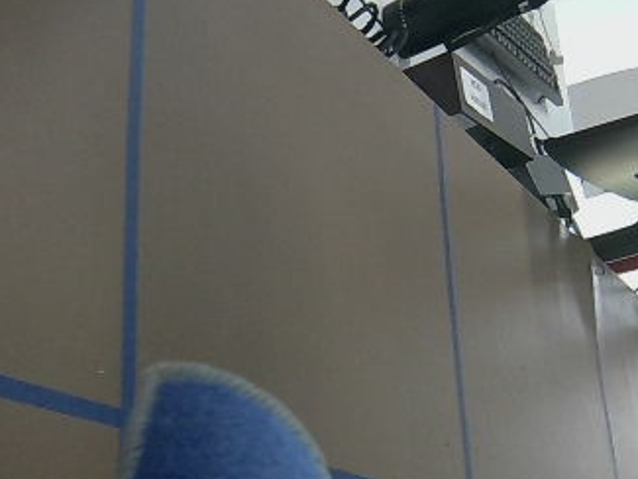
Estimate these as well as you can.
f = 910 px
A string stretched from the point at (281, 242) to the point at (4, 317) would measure 25 centimeters.
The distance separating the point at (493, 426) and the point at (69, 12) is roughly 53 centimeters.
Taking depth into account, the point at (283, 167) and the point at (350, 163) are 10 centimeters apart.
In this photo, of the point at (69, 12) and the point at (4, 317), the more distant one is the point at (69, 12).
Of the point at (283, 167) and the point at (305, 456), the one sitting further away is the point at (283, 167).
